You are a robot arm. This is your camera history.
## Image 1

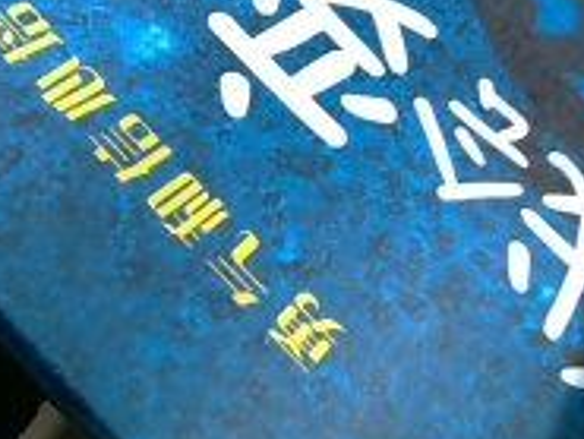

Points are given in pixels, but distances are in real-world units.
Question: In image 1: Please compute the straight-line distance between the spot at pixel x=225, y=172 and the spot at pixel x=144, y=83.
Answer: Roughly 1.5 centimetres

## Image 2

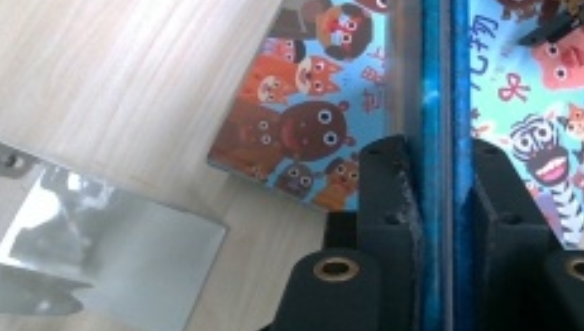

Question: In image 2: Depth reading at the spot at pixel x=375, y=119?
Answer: Roughly 37.7 centimetres

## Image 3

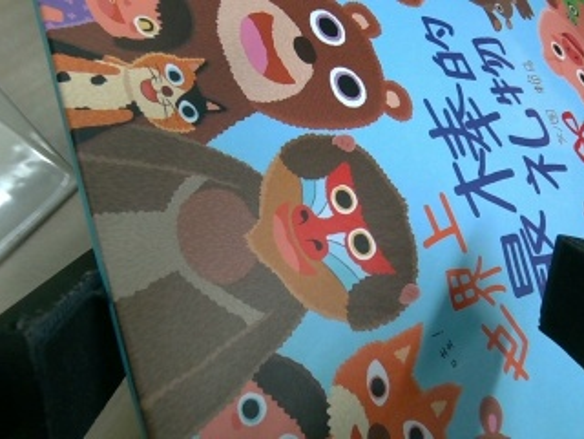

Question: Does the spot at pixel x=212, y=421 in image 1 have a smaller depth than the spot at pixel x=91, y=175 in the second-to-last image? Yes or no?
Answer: Yes

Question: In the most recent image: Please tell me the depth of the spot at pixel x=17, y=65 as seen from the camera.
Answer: Roughly 13.9 centimetres

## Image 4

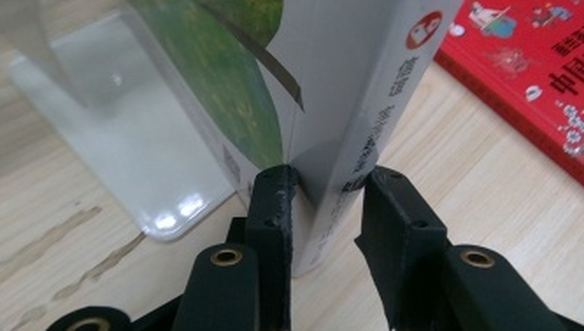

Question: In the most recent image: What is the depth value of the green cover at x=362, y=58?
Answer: Roughly 6.1 centimetres

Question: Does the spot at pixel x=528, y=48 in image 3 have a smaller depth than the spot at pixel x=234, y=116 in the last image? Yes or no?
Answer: No

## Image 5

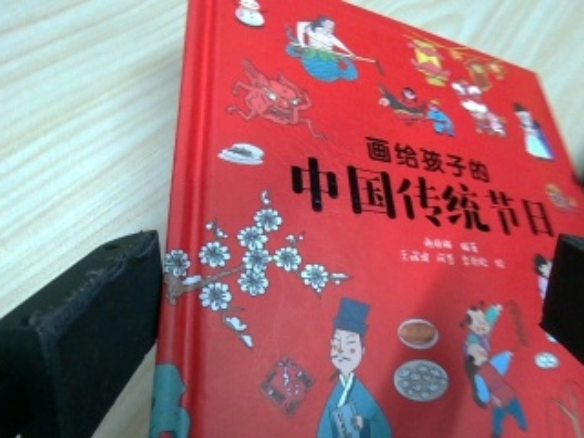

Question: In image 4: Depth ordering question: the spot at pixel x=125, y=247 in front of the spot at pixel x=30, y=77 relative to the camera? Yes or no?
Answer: Yes

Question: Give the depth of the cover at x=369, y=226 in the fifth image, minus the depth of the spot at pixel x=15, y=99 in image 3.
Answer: -2.6 centimetres

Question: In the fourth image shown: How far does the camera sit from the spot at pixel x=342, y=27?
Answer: Roughly 6.2 centimetres

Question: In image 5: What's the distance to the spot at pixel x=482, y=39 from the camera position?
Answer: Roughly 22.1 centimetres

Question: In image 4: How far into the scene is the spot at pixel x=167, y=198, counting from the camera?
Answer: Roughly 16.7 centimetres

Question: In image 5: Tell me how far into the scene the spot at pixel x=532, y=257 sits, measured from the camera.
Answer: Roughly 13.1 centimetres

